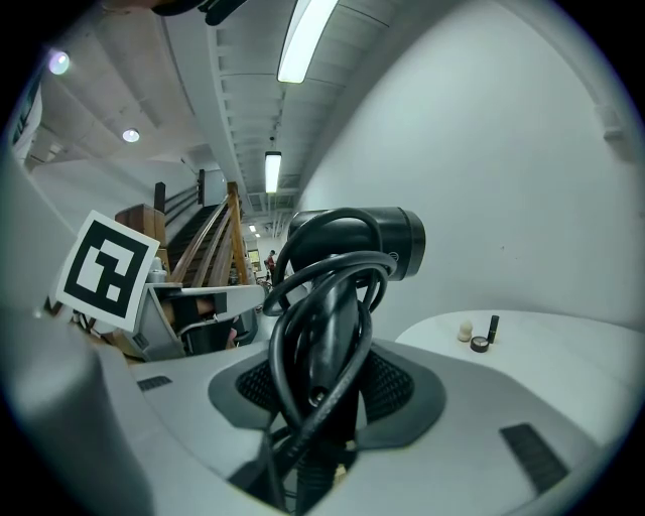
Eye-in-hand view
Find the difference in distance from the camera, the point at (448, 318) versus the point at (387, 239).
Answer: Approximately 314mm.
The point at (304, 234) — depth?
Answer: That's 96mm.
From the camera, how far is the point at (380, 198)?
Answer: It's about 1016mm away.
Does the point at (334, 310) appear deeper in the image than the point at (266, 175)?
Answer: No
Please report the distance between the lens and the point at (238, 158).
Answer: Roughly 1941mm.
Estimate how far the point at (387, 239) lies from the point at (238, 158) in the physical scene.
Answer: My estimate is 2788mm.
